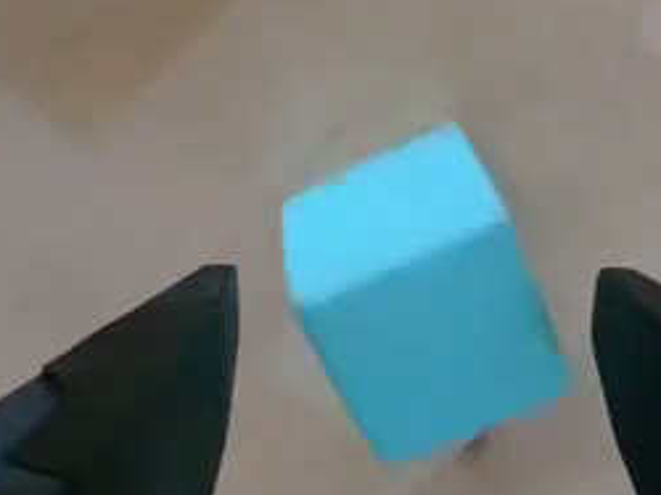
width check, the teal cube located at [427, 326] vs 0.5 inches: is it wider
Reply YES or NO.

YES

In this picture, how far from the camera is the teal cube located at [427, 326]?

Roughly 11.2 centimeters from the viewpoint.

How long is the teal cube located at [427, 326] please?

Approximately 4.3 centimeters.

